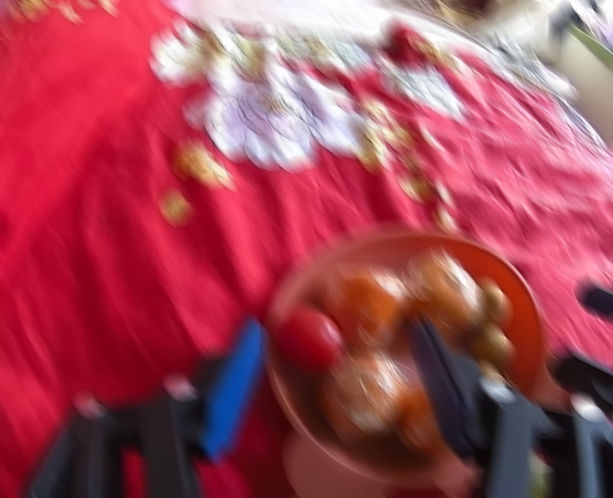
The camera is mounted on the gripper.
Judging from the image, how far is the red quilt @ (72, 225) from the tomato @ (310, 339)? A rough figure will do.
approx. 161 mm

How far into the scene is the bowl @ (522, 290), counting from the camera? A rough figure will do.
approx. 165 mm

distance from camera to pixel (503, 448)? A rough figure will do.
approx. 50 mm

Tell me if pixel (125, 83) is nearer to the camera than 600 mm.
yes

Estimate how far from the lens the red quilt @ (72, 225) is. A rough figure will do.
approx. 166 mm

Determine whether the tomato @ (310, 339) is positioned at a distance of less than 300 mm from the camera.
yes

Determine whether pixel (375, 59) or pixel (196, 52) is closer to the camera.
pixel (196, 52)

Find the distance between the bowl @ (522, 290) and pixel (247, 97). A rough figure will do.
approx. 259 mm

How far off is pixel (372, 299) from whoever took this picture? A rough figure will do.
approx. 140 mm

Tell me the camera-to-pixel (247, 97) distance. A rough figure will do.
approx. 259 mm

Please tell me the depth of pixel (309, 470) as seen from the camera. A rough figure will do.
approx. 111 mm

